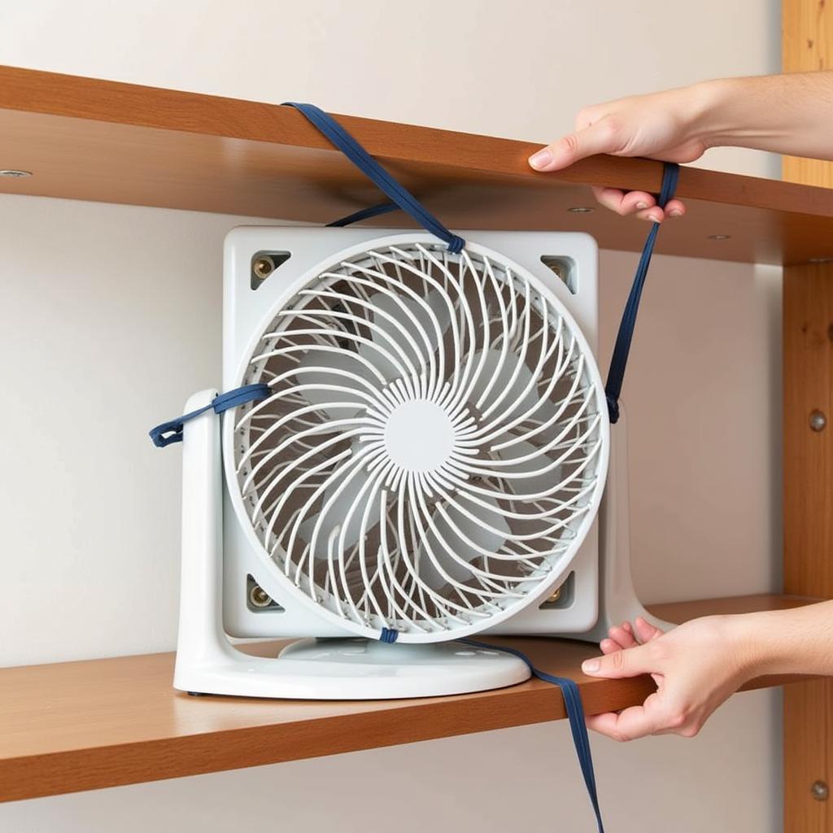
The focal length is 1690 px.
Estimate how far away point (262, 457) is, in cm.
134.9
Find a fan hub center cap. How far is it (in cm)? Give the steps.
Pixel: (419, 436)
Opposite edges: (413, 399), (425, 471)
Span in pixels = √((425 − 413)² + (471 − 399)²) = 73 px
Physical span ≈ 5.6 cm
Distance from the camera = focal length × physical span ÷ span in pixels = 1690 × 5.6 ÷ 73 = 129.6 cm
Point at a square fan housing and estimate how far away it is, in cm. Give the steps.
Pixel: (279, 285)
Opposite edges: (342, 635), (389, 229)
Span in pixels = √((389 − 342)² + (635 − 229)²) = 409 px
Physical span ≈ 32.7 cm
Distance from the camera = focal length × physical span ÷ span in pixels = 1690 × 32.7 ÷ 409 = 135.1 cm
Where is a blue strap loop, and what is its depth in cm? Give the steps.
Pixel: (634, 302)
Opposite edges: (612, 421), (669, 164)
Span in pixels = √((669 − 612)² + (421 − 164)²) = 263 px
Physical span ≈ 22.3 cm
Distance from the camera = focal length × physical span ÷ span in pixels = 1690 × 22.3 ÷ 263 = 143.3 cm
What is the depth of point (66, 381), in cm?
148.9
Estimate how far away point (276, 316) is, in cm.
131.1
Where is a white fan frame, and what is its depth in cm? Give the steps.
Pixel: (351, 653)
Opposite edges: (268, 696), (527, 233)
Span in pixels = √((527 − 268)² + (696 − 233)²) = 531 px
Physical span ≈ 42.1 cm
Distance from the camera = focal length × physical span ÷ span in pixels = 1690 × 42.1 ÷ 531 = 134.0 cm
